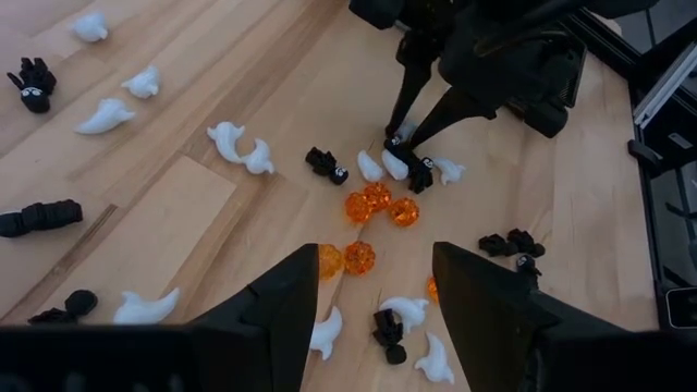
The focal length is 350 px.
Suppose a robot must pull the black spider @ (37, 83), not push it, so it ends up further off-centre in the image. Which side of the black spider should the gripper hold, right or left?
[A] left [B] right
A

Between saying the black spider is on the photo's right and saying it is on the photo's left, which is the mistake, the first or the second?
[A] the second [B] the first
B

